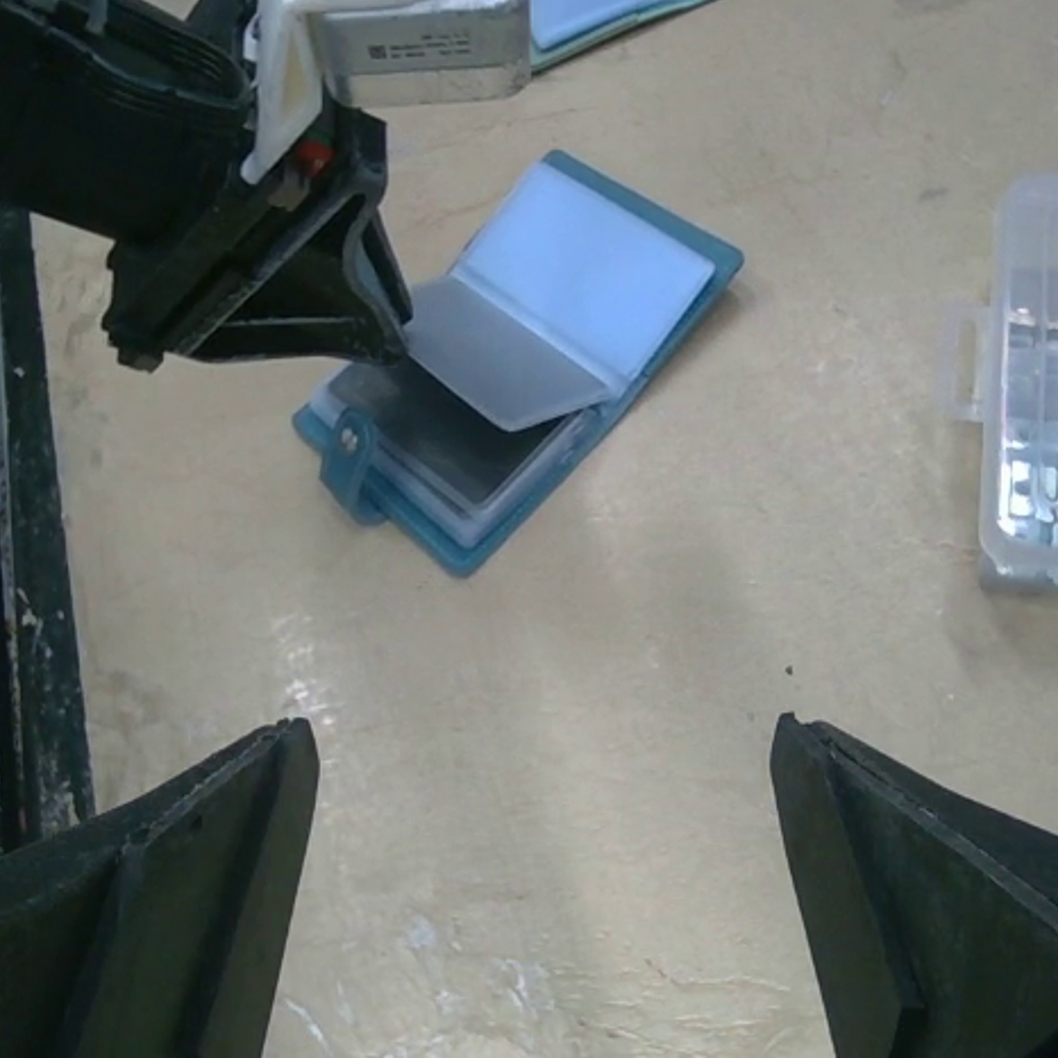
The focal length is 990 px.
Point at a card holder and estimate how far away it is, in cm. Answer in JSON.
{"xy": [450, 434], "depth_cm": 36.0}
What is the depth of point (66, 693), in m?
0.370
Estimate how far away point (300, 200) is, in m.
0.233
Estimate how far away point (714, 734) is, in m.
0.313
